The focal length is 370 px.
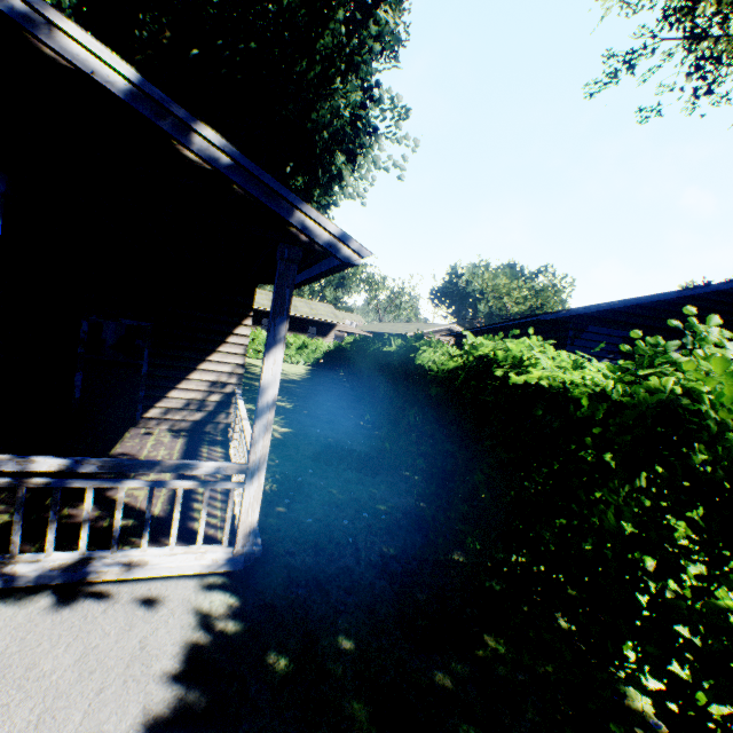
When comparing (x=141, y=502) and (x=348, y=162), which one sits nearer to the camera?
(x=141, y=502)

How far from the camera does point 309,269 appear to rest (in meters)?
4.98

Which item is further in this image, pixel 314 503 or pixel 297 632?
pixel 314 503

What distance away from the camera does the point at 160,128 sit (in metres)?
2.92

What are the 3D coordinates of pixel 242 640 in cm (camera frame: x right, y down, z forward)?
(-108, 239, 319)

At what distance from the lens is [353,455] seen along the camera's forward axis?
338 inches

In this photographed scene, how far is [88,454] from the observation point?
6.16m

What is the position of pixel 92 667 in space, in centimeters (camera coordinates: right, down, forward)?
(-205, 225, 274)

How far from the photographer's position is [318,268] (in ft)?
14.7

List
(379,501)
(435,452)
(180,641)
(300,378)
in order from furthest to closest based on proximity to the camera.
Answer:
(300,378) → (379,501) → (435,452) → (180,641)

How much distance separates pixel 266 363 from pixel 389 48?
1527 cm

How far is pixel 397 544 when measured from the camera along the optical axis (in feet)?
17.0

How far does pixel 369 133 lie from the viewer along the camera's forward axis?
12641 millimetres

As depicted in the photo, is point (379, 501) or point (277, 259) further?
point (379, 501)

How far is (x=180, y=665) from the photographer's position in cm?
287

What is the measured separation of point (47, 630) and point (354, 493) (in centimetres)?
442

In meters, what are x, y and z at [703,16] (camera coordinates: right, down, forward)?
(12.60, -13.07, 13.69)

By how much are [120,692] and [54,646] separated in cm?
74

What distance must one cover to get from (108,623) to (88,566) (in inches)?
25.2

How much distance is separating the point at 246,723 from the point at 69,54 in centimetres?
489

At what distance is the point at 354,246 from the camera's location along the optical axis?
137 inches

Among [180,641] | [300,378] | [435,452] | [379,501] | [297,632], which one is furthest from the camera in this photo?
[300,378]

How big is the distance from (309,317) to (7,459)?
120 feet
